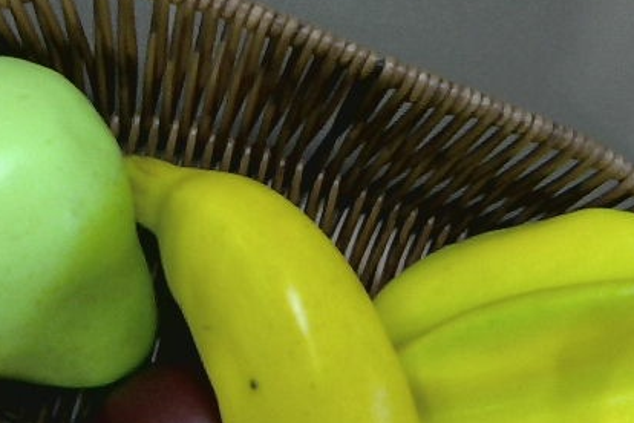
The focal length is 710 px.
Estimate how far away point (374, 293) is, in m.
0.217
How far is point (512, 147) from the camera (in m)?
0.192
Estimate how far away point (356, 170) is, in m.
0.212
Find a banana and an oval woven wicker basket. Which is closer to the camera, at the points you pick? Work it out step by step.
Banana: pixel (294, 348), depth ~ 13.6 cm
Oval woven wicker basket: pixel (408, 164), depth ~ 20.8 cm
Depths: 13.6 < 20.8
Closer to the camera: banana
